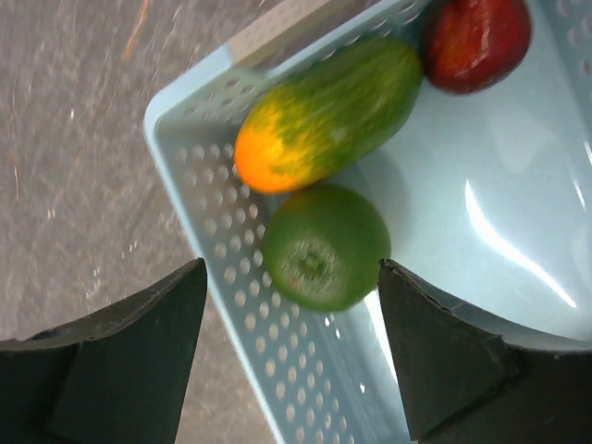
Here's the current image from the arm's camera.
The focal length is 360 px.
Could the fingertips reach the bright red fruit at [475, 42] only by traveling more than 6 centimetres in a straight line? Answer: yes
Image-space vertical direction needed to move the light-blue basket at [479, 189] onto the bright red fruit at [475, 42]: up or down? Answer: up
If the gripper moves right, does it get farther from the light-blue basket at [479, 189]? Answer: no
